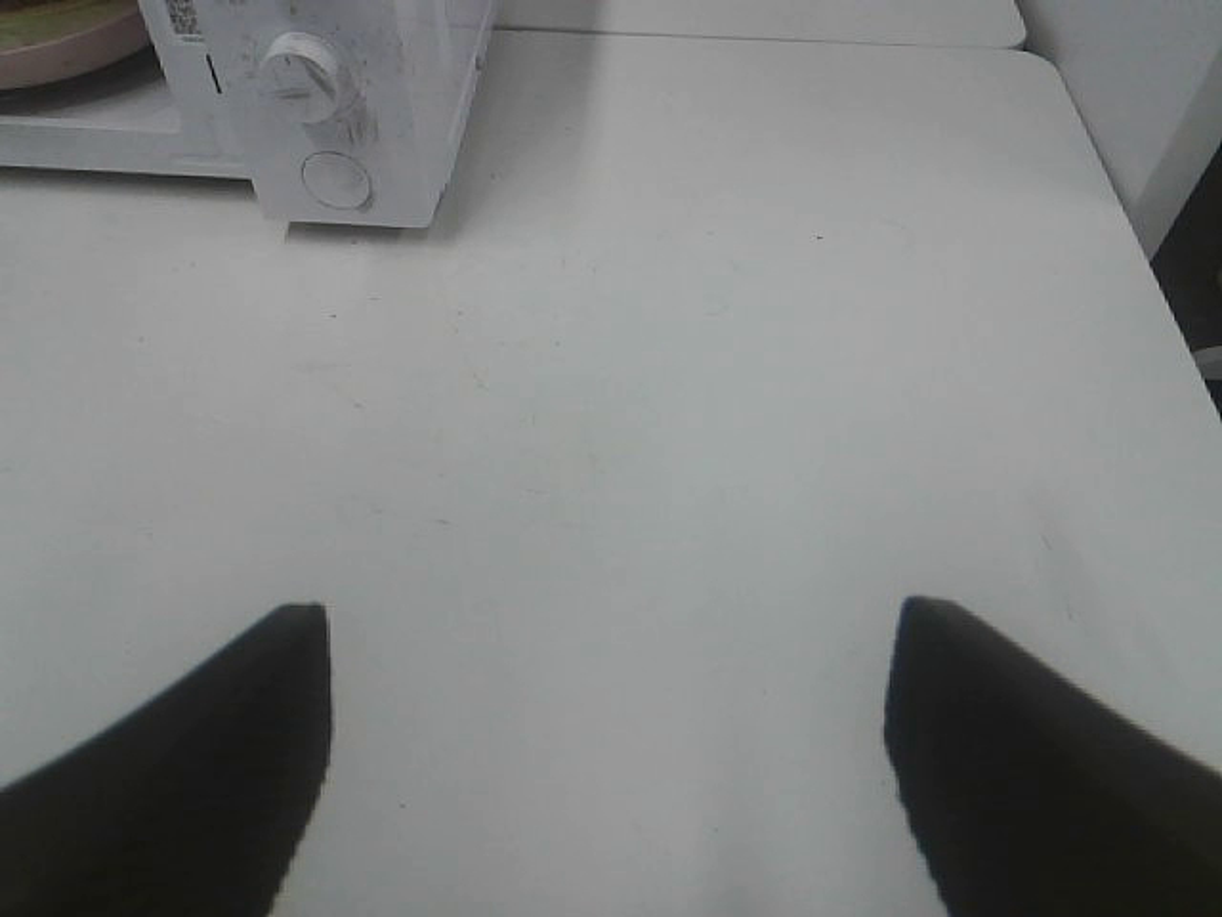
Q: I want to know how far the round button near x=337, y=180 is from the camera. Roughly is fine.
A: 0.50 meters.
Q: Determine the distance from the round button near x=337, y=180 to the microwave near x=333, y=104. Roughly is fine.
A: 0.06 meters.
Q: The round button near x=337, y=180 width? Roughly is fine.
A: 0.03 meters.
